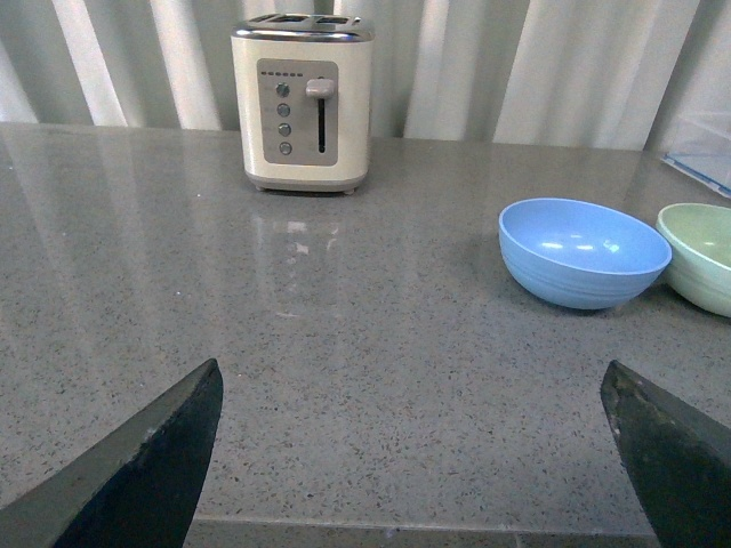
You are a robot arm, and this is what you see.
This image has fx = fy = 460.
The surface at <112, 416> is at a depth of 27.0 centimeters.
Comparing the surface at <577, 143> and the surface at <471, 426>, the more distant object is the surface at <577, 143>.
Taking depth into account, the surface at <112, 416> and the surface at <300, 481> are 12.3 centimeters apart.
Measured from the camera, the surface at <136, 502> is 6.9 centimeters away.
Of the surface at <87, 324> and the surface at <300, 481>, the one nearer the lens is the surface at <300, 481>.
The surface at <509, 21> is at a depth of 70.8 centimeters.
